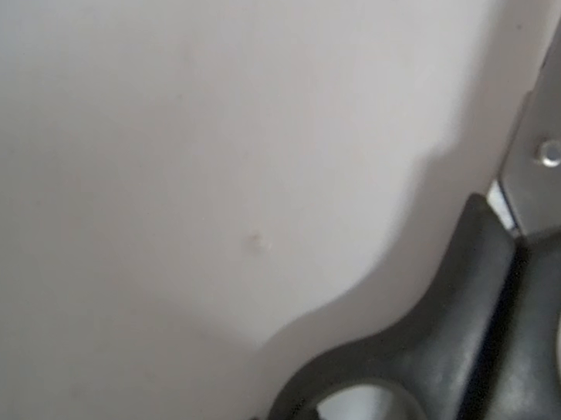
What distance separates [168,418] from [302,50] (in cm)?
6.4

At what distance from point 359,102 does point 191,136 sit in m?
0.030

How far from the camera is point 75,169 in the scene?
0.087m

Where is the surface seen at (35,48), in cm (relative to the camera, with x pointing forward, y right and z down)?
(8.3, -4.0, -2.5)

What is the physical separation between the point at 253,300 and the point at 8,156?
0.154 feet

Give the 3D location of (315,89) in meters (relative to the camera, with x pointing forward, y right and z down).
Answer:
(0.089, 0.006, -0.020)

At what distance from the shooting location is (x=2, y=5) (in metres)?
0.081

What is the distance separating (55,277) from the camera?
0.293 feet

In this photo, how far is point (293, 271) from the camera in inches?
3.66

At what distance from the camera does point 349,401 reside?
0.097 metres

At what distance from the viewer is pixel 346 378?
9.0cm

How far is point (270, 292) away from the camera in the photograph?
0.306 feet

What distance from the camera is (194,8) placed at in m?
0.085

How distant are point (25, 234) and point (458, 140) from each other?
76mm

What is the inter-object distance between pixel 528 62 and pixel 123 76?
0.237 feet

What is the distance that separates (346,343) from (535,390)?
34 mm

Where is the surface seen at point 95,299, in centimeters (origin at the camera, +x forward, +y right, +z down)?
(9.0, -3.1, 1.4)

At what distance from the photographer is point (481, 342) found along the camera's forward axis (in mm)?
94
